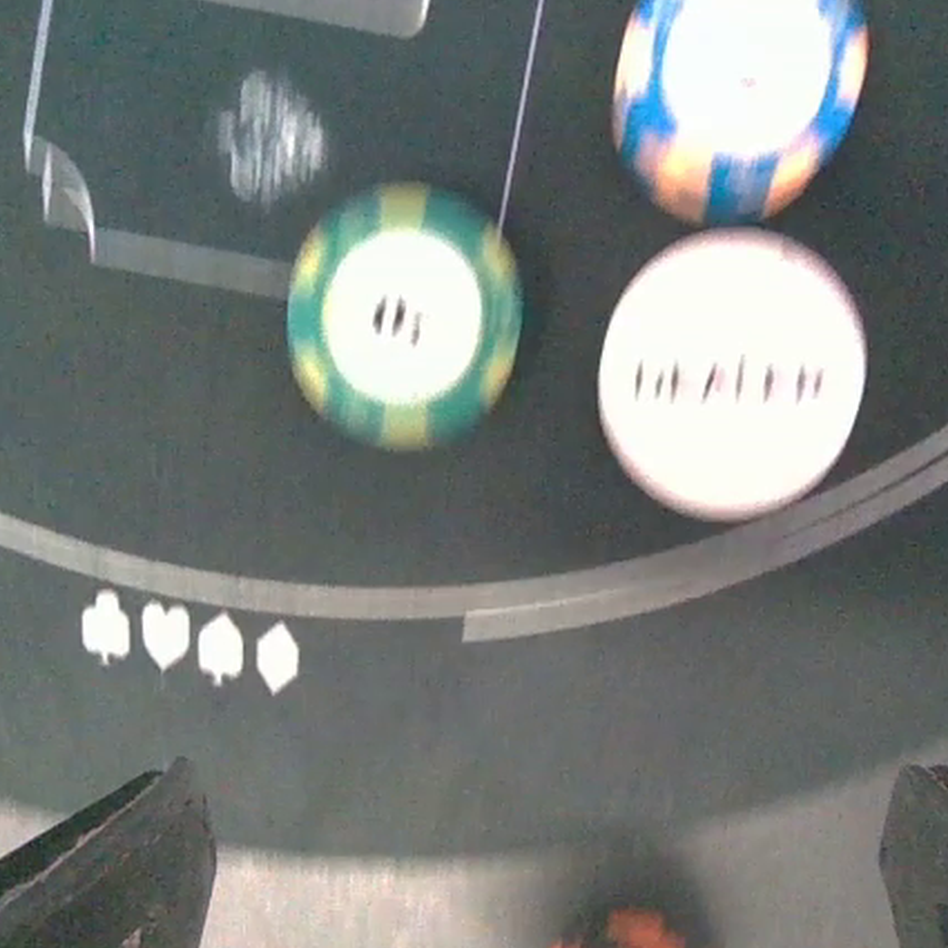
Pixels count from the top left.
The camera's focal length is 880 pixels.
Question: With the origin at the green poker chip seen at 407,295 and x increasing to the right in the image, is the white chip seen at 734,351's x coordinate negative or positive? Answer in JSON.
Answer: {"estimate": "positive"}

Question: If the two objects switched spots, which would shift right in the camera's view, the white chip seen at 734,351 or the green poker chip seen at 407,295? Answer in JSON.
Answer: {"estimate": "the green poker chip"}

